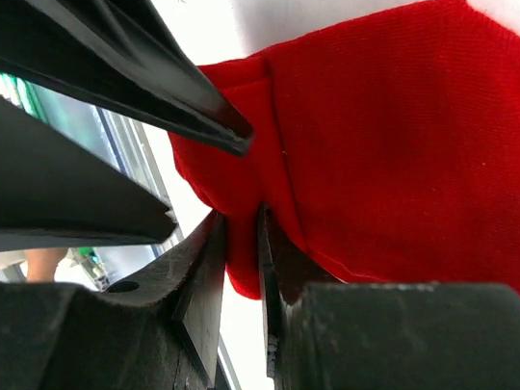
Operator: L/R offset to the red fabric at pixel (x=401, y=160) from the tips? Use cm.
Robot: right: 4.6
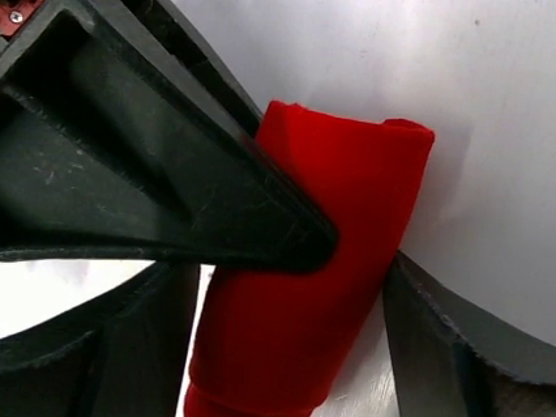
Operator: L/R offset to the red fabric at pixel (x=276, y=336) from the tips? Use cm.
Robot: left: 0.2
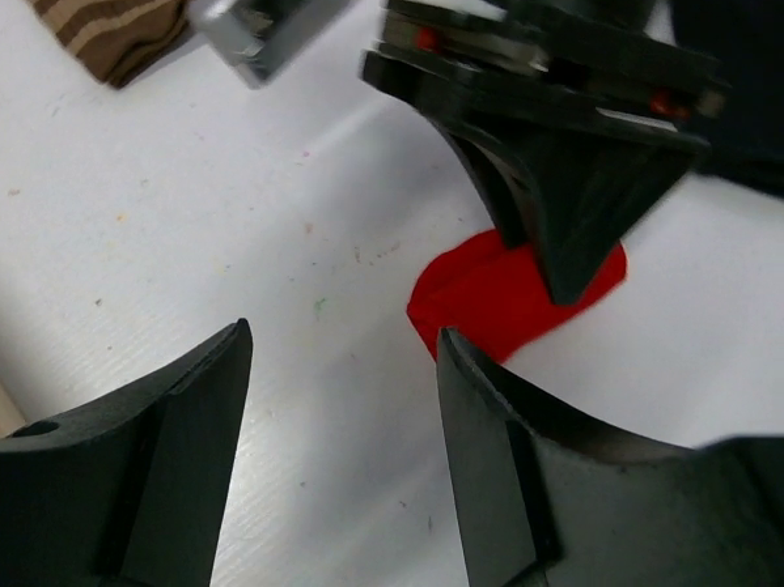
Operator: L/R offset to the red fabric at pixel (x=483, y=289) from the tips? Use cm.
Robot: right: 5.6
